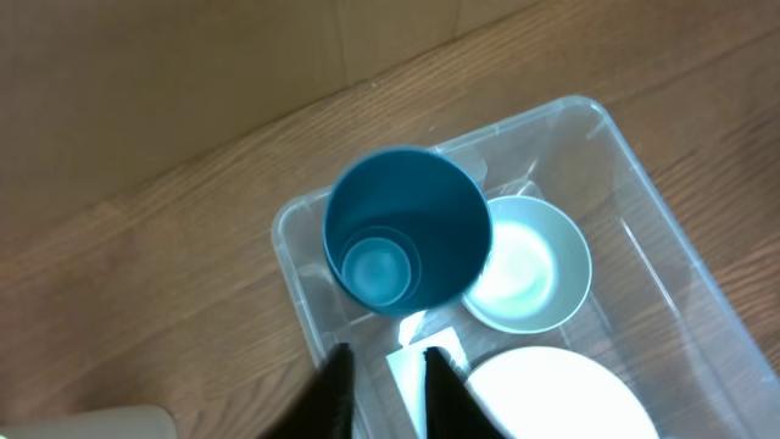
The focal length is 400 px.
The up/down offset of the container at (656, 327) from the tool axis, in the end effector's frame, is 16.0 centimeters down.
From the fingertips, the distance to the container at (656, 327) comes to 34.1 centimeters.
